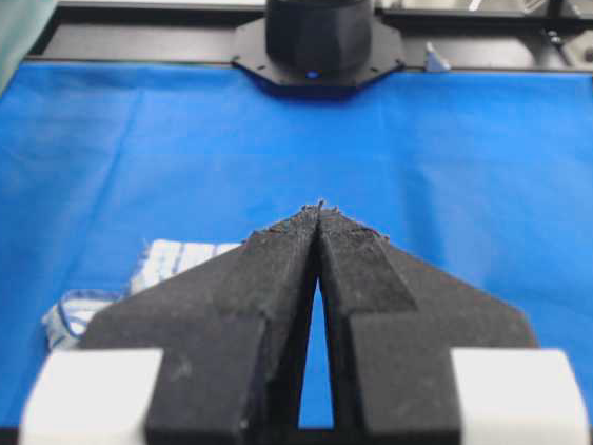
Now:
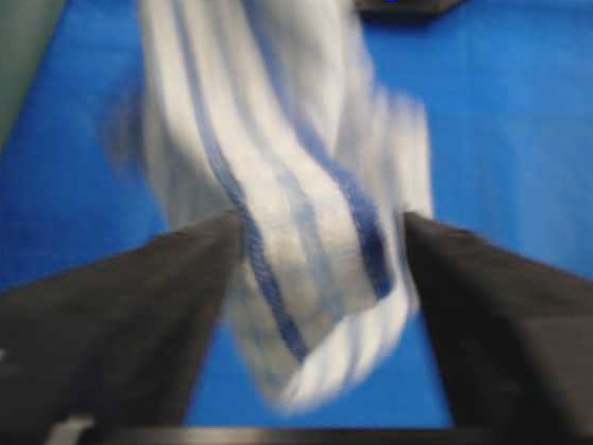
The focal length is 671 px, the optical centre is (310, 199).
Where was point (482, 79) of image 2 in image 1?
[399, 135]
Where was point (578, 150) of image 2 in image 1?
[491, 182]
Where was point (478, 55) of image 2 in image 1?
[394, 118]
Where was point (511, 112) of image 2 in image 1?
[427, 157]
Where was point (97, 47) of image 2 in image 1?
[35, 120]
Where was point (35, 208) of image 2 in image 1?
out of view
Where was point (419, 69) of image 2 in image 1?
[341, 129]
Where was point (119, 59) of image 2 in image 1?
[56, 128]
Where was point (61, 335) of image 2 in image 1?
on the gripper
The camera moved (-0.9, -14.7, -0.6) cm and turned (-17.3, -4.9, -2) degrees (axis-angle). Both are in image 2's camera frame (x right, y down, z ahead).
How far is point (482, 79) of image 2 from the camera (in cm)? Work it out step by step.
Same point in image 1: (399, 135)
Lens distortion: small
Without the rotation = (399, 135) rotated by (17.3, 4.9, 2) degrees = (474, -81)
Disparity in y = -81 - 79 = -160 px
Pixels from centre = -81 - 199 = -280 px
Depth = (focal length * move down - pixels from centre * move ahead) / disparity = (671 * (-14.7) - (-280) * (-0.6)) / (-160) = (-9863.7 - 168) / (-160) = -10031.7 / (-160) = 62.7 cm
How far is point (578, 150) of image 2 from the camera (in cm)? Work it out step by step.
Same point in image 1: (491, 182)
Lens distortion: small
Without the rotation = (491, 182) rotated by (17.3, 4.9, 2) degrees = (571, -24)
Disparity in y = -24 - 150 = -174 px
Pixels from centre = -24 - 199 = -223 px
Depth = (focal length * move down - pixels from centre * move ahead) / disparity = (671 * (-14.7) - (-223) * (-0.6)) / (-174) = (-9863.7 - 133.8) / (-174) = -9997.5 / (-174) = 57.5 cm
